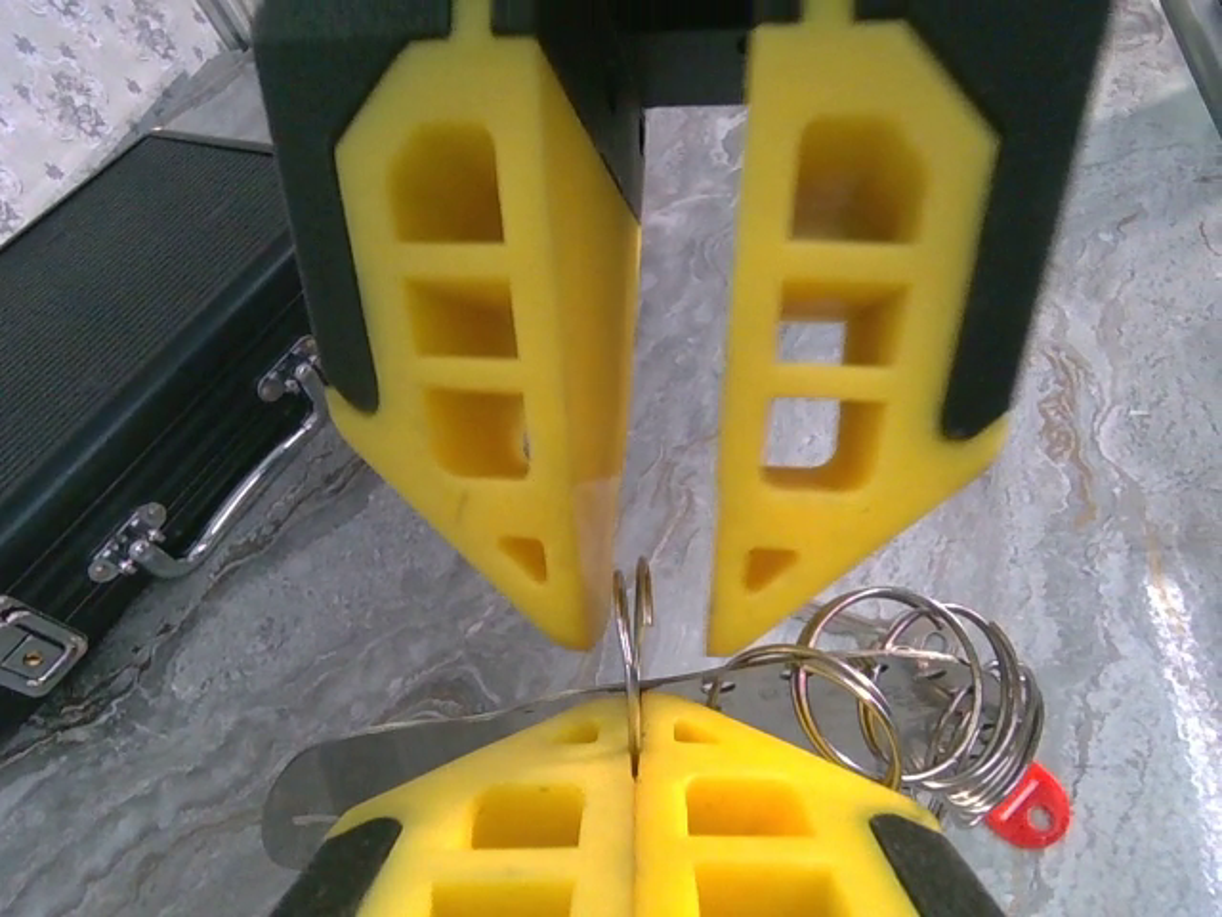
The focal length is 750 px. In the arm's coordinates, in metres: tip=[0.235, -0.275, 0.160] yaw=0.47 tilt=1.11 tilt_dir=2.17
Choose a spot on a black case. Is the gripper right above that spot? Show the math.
Black case: pixel (149, 295)
Spot straight below the gripper: (763, 894)
Offset right in the image ≈ -0.233 m
Offset up in the image ≈ 0.224 m
Image right, in the arm's axes = (cos(yaw), sin(yaw)) = (cos(0.47), sin(0.47)) = (0.892, 0.453)
Image up, in the arm's axes = (-sin(yaw), cos(yaw)) = (-0.453, 0.892)
Move = offset right × image right + offset up × image up = -0.233 × (0.892, 0.453) + 0.224 × (-0.453, 0.892) = (-0.309, 0.094) m
Goal = tip + move = (0.235, -0.275) + (-0.309, 0.094) = (-0.074, -0.181) m
Distance to move = √((-0.309)² + 0.094²) = 0.323 m
Lined up (within 0.02 m)? 0.323 ≥ 0.02, so no
